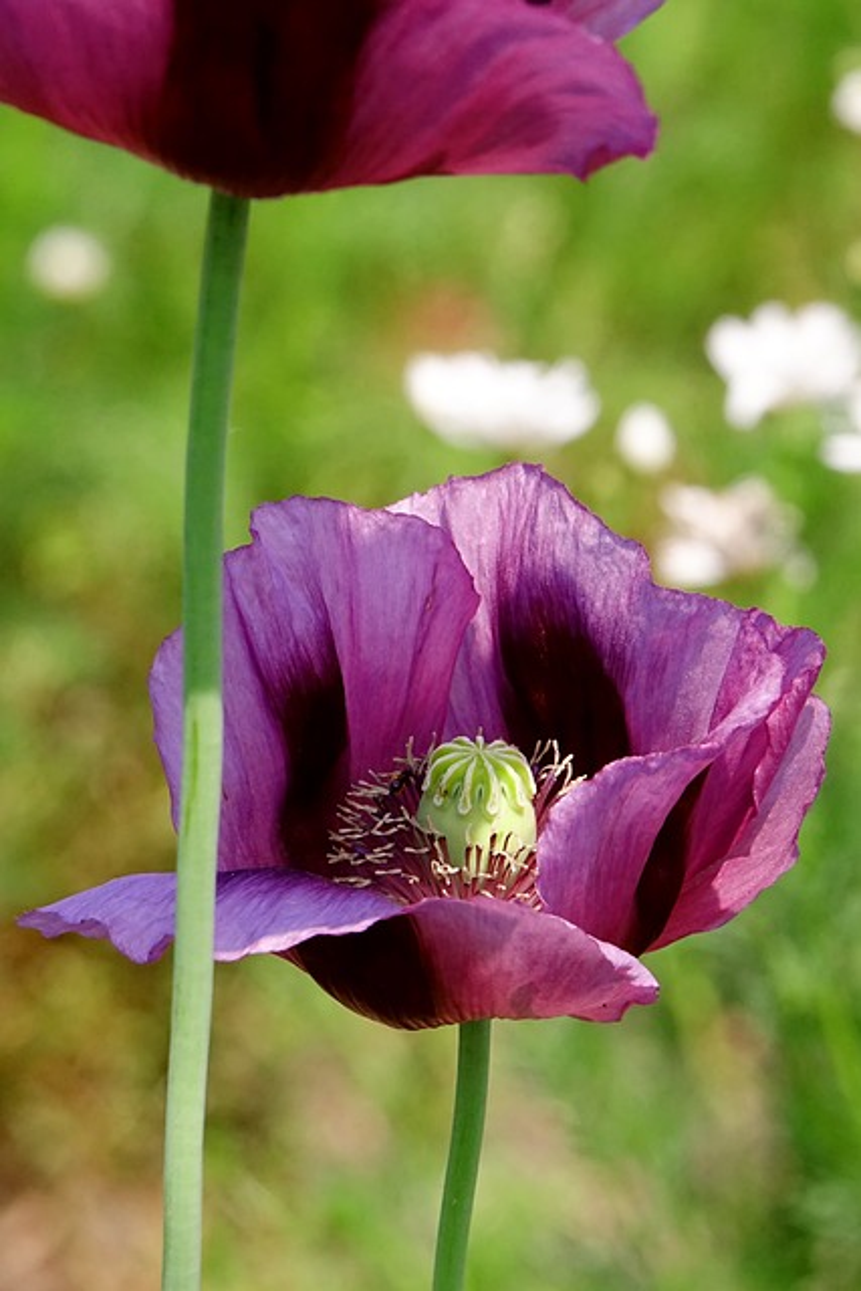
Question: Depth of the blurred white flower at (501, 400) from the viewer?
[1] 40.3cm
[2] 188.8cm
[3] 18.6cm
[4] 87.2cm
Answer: [4] 87.2cm

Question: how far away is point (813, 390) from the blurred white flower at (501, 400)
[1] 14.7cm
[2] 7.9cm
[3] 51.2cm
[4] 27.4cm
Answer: [2] 7.9cm

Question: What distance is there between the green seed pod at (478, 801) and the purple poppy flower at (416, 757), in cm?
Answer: 2.2cm

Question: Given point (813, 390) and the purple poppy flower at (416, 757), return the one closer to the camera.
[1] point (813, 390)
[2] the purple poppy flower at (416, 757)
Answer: [2] the purple poppy flower at (416, 757)

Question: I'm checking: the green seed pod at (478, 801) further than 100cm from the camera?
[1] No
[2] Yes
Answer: [1] No

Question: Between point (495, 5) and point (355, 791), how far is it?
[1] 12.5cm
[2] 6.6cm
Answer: [1] 12.5cm

